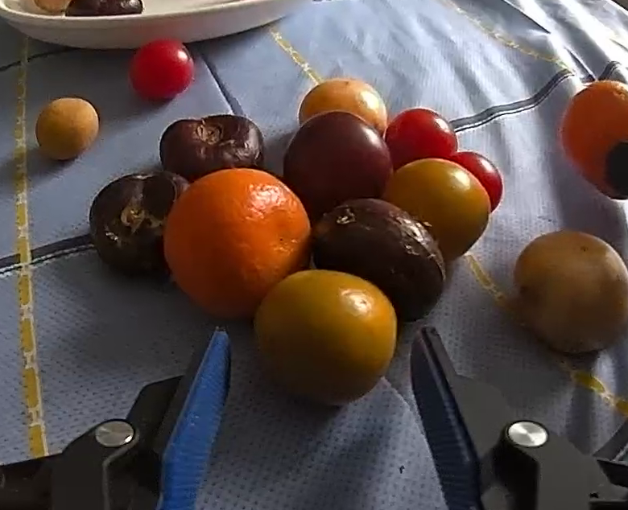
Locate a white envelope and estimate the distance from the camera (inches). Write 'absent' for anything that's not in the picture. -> absent
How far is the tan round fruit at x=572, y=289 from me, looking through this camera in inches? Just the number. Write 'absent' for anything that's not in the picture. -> 5.4
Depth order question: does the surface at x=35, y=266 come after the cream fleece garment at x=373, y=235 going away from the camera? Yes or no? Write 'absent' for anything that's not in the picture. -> absent
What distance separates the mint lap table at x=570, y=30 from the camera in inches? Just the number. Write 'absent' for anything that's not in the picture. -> absent
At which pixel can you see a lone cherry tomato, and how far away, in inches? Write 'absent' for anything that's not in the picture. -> x=162, y=69, 8.5 inches
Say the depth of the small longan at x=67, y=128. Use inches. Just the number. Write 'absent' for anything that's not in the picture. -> 7.4
